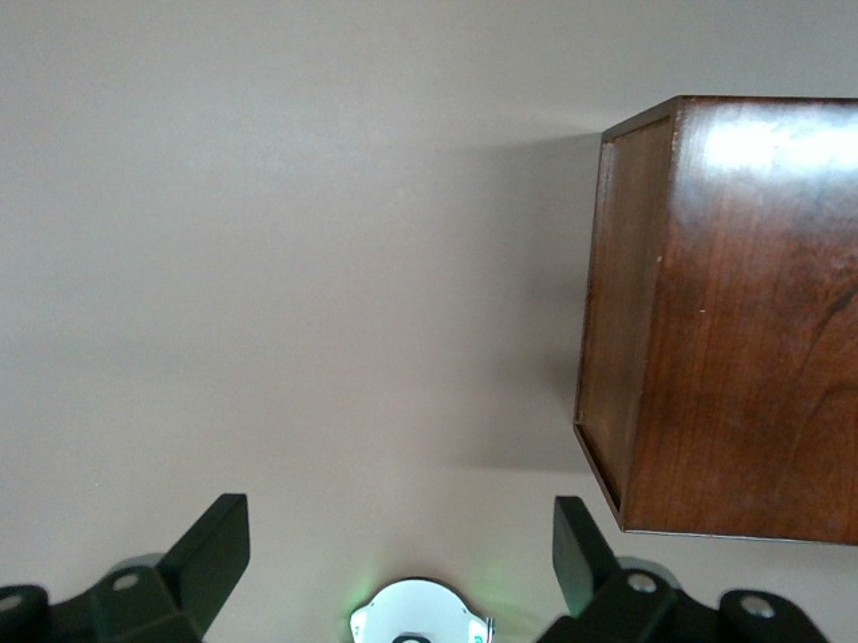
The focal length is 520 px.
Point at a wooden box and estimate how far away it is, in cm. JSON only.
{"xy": [716, 414], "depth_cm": 40.6}
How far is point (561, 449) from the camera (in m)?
0.65
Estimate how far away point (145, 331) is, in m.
0.65
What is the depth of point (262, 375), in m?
0.65
